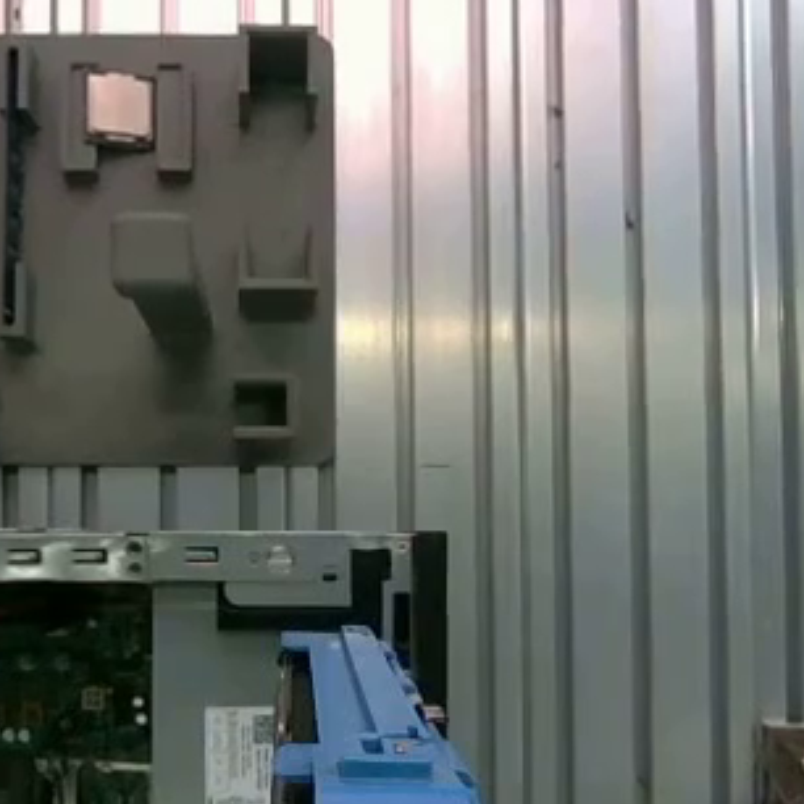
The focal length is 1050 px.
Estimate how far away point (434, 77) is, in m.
0.538
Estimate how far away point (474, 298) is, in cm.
53.7
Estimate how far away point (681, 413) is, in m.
0.533
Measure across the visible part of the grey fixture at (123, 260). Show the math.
Actual span ≈ 21.6 cm
Edge pixels: (123, 38), (123, 463)
Span in pixels = 463 - 38 = 425 px
